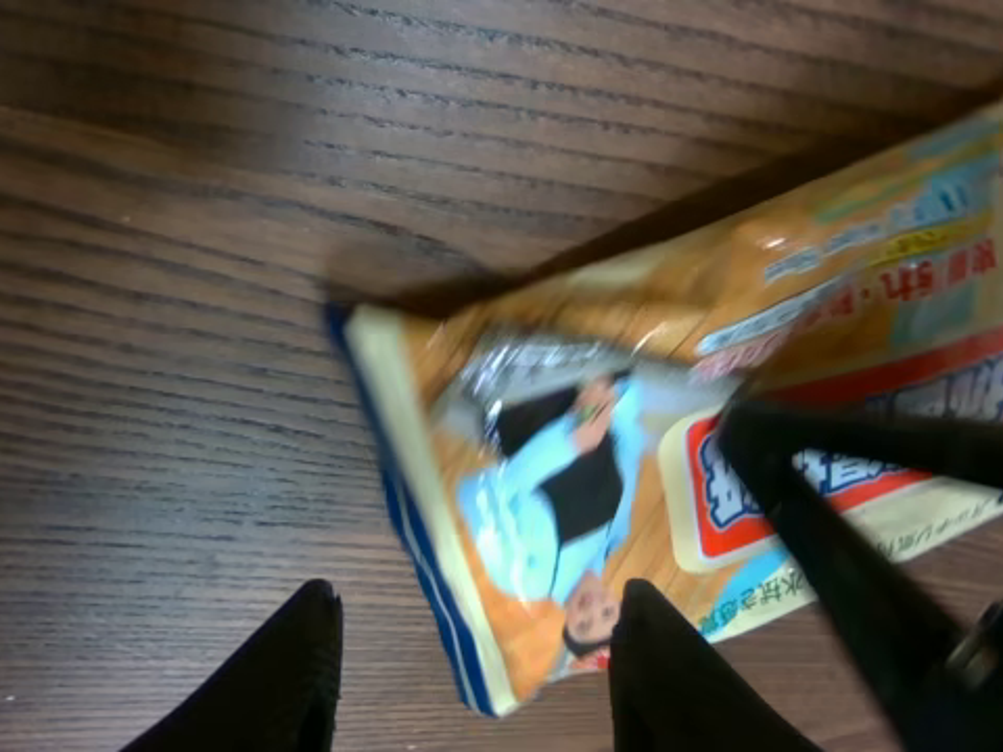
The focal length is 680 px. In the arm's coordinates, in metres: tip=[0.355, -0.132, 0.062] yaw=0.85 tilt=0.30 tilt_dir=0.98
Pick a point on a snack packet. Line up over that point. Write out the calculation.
Snack packet: at (916, 285)
Going straight down, the gripper lands at: (382, 427)
Error right in the picture ≈ 0.126 m
Error up in the picture ≈ 0.026 m
Picture right, in the arm's axes = (cos(yaw), sin(yaw)) = (cos(0.85), sin(0.85)) = (0.660, 0.751)
Picture up, in the arm's axes = (-sin(yaw), cos(yaw)) = (-0.751, 0.660)
Move = error right × picture right + error up × picture up = 0.126 × (0.660, 0.751) + 0.026 × (-0.751, 0.660) = (0.064, 0.112) m
New position = tip + move = (0.355, -0.132) + (0.064, 0.112) = (0.419, -0.020) m
Length of the move = √(0.064² + 0.112²) = 0.129 m
Lined up before moving (within 0.02 m)? 0.129 ≥ 0.02, so no
